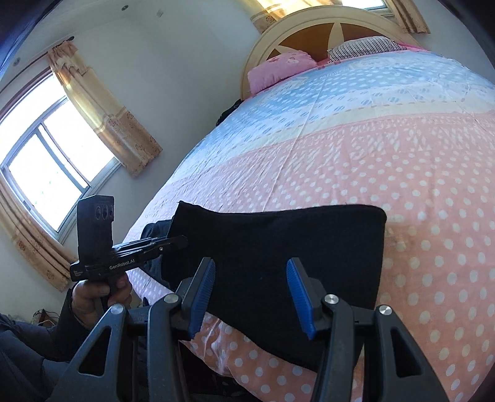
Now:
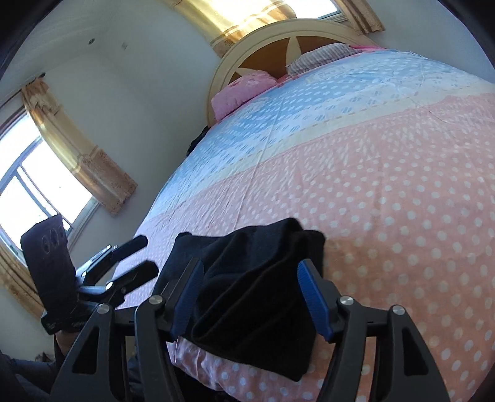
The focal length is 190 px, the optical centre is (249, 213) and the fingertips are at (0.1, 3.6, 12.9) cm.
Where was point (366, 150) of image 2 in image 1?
[417, 141]
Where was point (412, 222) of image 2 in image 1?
[463, 220]
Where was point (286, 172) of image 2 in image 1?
[331, 148]
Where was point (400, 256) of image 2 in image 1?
[451, 254]
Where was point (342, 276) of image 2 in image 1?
[393, 264]
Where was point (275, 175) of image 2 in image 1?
[318, 149]
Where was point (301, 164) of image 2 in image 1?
[348, 143]
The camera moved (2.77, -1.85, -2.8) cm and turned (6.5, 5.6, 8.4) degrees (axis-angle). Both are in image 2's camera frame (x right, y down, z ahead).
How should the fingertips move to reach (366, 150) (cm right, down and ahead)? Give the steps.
In image 1: (417, 141)
Lens distortion: too large to triangulate
Depth by eye ~ 24.0 cm
Right of the camera ~ 17.9 cm
Down from the camera ~ -9.6 cm
Offset = (right, down, depth) - fingertips = (17.9, -9.6, 24.0) - (0.1, 3.6, 12.9) = (17.8, -13.2, 11.1) cm
Between the fingers? no
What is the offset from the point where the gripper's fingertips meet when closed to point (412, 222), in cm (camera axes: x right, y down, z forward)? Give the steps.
In image 1: (463, 220)
Lens distortion: too large to triangulate
Depth by eye ~ 13.2 cm
Right of the camera ~ 15.6 cm
Down from the camera ~ 0.9 cm
Offset = (right, down, depth) - fingertips = (15.6, 0.9, 13.2) - (0.1, 3.6, 12.9) = (15.5, -2.7, 0.3) cm
Between the fingers? no
